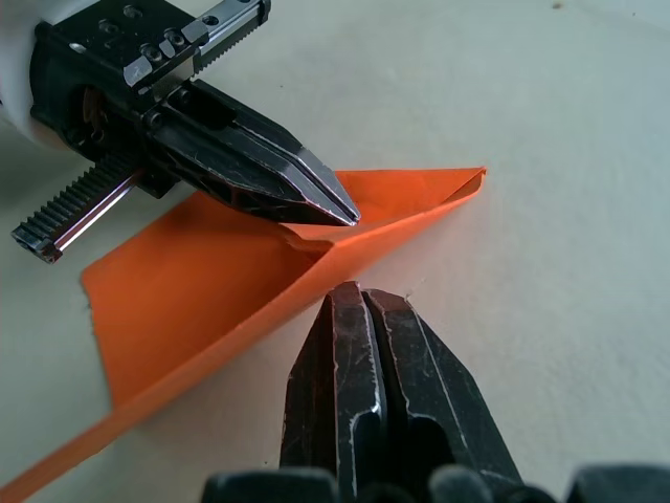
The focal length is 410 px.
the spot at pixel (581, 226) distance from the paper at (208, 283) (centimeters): 12.2
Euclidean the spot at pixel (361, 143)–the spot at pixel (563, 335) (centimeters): 9.9
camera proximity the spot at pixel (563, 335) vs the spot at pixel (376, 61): spot at pixel (563, 335)
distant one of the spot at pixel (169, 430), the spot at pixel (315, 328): spot at pixel (169, 430)
